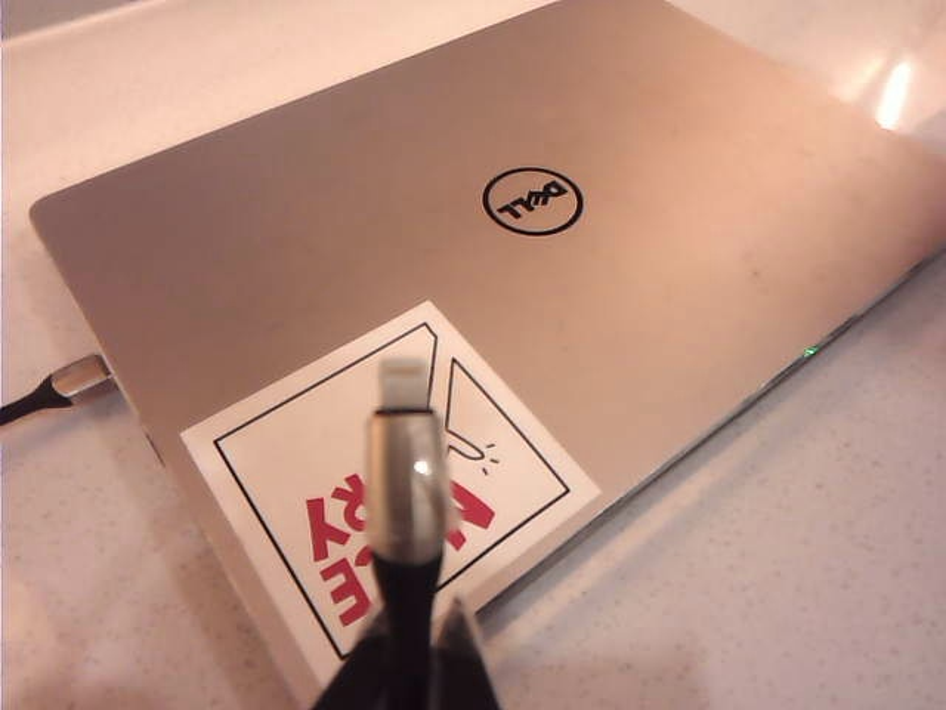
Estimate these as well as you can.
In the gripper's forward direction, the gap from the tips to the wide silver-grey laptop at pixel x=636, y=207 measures 20.0 centimeters.
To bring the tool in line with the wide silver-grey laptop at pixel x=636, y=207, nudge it right.
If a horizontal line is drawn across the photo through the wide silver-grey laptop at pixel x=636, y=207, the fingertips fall below it.
